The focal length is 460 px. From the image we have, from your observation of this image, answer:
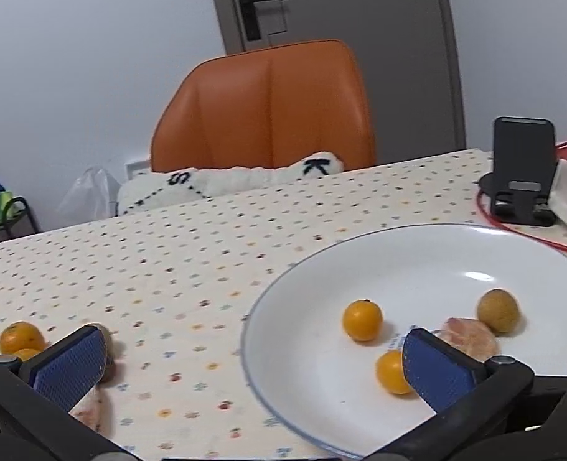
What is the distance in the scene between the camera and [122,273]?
17.14 inches

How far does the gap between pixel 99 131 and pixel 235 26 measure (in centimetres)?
68.5

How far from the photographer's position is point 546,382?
0.08 m

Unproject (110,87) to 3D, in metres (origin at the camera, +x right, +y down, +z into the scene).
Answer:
(-0.671, -0.560, 1.669)

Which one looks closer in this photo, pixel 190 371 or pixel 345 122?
pixel 190 371

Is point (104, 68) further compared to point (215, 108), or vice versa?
point (104, 68)

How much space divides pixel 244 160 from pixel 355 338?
0.68 m

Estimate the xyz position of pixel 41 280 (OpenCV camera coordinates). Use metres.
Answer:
(-0.261, 0.056, 0.454)

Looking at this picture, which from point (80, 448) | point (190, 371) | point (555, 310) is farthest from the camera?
point (190, 371)

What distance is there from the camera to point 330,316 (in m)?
0.30

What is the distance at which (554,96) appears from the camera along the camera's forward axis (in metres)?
1.06

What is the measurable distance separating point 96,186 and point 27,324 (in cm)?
138.4

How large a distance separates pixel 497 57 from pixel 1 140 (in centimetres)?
196.1

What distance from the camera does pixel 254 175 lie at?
2.690ft

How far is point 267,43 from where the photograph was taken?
1625 mm

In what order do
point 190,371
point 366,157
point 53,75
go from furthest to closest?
point 53,75 > point 366,157 > point 190,371

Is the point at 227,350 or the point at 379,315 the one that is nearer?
the point at 379,315

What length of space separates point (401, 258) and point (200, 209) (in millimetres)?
308

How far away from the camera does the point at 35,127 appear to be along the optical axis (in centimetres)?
170.6

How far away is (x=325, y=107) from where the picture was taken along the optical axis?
31.08 inches

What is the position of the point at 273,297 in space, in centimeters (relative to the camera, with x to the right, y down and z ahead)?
(-0.6, 4.1, 28.7)

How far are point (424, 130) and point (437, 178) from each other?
54.41 inches

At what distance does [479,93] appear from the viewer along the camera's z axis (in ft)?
5.04
